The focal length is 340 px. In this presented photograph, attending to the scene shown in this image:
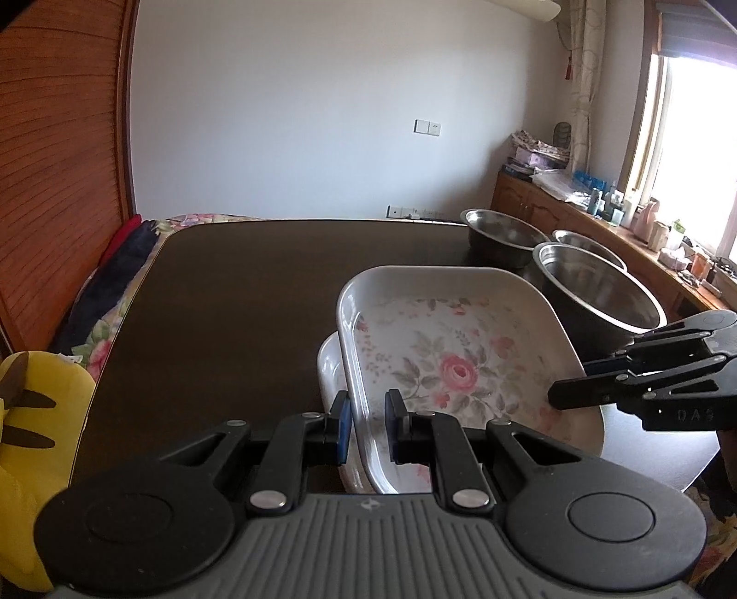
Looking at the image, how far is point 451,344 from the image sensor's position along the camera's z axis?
0.212 m

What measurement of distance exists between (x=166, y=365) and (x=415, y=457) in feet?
0.695

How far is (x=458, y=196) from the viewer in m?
2.124

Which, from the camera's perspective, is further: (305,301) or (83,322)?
(83,322)

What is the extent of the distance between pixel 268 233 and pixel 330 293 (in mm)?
153

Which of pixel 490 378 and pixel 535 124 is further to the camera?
pixel 535 124

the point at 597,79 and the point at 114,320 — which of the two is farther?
the point at 597,79

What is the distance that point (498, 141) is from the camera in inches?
75.66

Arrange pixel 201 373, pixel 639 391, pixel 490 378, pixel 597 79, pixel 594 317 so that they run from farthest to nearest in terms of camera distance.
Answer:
pixel 597 79 → pixel 594 317 → pixel 201 373 → pixel 490 378 → pixel 639 391

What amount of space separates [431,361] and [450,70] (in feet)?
6.901

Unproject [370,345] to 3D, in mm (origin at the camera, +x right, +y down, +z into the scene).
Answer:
(-1, 15, 205)

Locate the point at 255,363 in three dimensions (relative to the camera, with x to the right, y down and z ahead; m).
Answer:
(-0.086, 0.032, 0.244)

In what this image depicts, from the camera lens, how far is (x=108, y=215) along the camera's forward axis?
801 mm

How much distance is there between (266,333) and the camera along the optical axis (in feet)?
0.893

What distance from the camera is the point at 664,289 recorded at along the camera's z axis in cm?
101.0

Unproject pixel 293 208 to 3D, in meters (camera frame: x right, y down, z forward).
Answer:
(-0.477, -0.680, 1.981)

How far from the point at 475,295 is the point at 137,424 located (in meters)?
0.250

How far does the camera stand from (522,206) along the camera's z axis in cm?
187.1

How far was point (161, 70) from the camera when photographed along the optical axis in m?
1.252

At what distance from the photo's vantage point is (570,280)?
1.187 ft

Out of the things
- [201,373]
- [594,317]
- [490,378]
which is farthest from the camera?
[594,317]

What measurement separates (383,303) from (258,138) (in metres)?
1.887

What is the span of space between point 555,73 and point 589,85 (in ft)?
1.187
